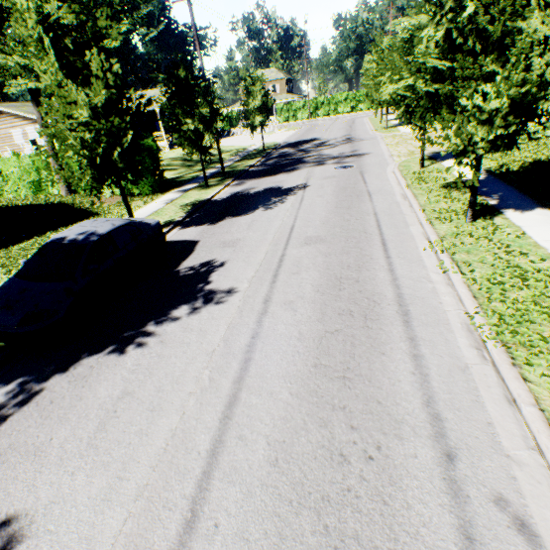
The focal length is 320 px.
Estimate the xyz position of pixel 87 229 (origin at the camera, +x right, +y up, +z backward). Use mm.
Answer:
(-4733, 1157, -7826)

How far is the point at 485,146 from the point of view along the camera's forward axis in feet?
23.5

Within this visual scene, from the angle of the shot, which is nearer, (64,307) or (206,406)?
(206,406)

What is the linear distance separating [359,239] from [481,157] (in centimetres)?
350

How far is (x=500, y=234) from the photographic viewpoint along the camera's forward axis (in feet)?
26.1

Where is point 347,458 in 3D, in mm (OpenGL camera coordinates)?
(843, -2146, -3785)

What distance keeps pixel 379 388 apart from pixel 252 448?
1.94m

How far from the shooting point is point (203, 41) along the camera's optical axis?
2897 inches

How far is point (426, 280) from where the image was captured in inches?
270

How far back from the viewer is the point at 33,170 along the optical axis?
18.7 metres

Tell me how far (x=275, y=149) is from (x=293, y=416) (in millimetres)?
28186

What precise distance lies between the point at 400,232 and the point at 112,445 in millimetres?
8404

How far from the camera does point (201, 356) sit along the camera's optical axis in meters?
5.63

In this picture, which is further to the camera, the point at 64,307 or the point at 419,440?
the point at 64,307

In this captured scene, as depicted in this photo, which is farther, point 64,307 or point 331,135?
point 331,135

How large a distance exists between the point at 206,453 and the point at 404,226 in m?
8.15

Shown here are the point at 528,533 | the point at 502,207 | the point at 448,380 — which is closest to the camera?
the point at 528,533

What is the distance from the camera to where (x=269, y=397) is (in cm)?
467

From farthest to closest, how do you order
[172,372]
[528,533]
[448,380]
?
[172,372] > [448,380] > [528,533]

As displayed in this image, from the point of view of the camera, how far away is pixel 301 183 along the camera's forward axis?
15.9 meters

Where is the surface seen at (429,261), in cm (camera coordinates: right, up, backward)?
(362, 33, -757)

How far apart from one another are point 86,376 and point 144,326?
1.44 m

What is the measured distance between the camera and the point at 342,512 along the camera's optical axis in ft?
10.9
